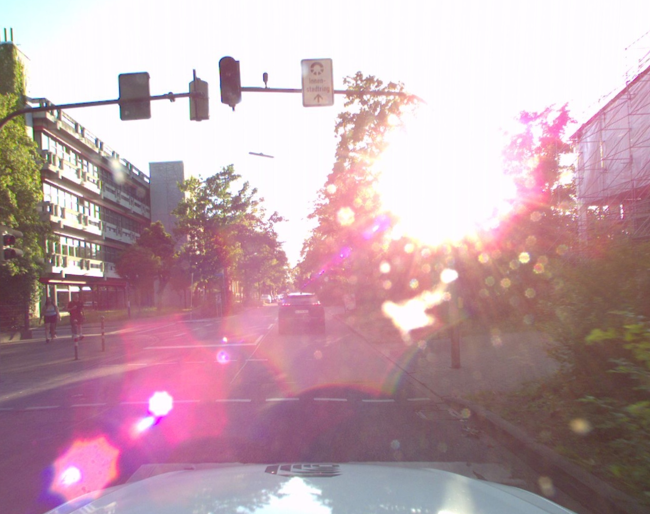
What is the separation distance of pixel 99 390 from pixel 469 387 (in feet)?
20.1

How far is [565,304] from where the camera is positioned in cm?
489

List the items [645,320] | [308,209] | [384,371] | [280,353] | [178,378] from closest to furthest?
[645,320] → [178,378] → [384,371] → [280,353] → [308,209]

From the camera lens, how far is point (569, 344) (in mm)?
5387

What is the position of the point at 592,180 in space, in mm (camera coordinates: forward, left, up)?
(36520, -20152, 5642)

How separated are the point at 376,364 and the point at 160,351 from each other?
6.67 meters

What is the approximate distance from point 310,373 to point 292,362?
1.42m

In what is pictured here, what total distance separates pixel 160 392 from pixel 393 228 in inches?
714

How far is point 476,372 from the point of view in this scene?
8.07 meters

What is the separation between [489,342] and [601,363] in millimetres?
7779

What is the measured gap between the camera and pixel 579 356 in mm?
4587

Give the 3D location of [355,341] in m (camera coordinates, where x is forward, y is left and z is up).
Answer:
(14.00, -0.89, -2.60)

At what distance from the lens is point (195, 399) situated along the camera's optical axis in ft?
21.3

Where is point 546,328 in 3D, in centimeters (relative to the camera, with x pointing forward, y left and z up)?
(440, -206, -67)

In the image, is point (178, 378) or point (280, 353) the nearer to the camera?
point (178, 378)

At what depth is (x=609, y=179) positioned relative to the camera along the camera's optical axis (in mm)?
34924

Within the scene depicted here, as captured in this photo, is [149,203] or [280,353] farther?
[149,203]

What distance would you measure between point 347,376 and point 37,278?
17.0 metres

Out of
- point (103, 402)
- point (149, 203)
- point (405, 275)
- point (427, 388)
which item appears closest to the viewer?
point (103, 402)

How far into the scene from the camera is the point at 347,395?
267 inches

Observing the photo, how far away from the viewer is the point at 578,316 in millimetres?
5070

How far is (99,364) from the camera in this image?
416 inches

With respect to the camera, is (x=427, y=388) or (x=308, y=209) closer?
(x=427, y=388)
